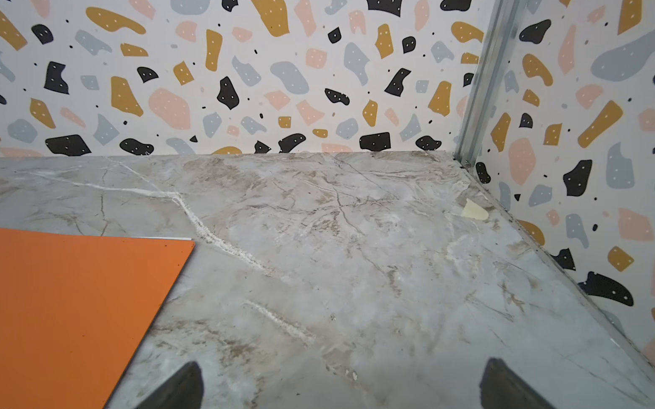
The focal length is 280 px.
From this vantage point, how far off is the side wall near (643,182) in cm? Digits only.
24.9
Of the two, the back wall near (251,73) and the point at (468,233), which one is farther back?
back wall near (251,73)
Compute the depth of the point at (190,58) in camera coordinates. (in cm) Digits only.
42.5
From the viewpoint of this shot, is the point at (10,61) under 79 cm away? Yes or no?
Yes
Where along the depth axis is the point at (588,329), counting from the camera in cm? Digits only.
21.5
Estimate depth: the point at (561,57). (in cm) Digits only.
33.3
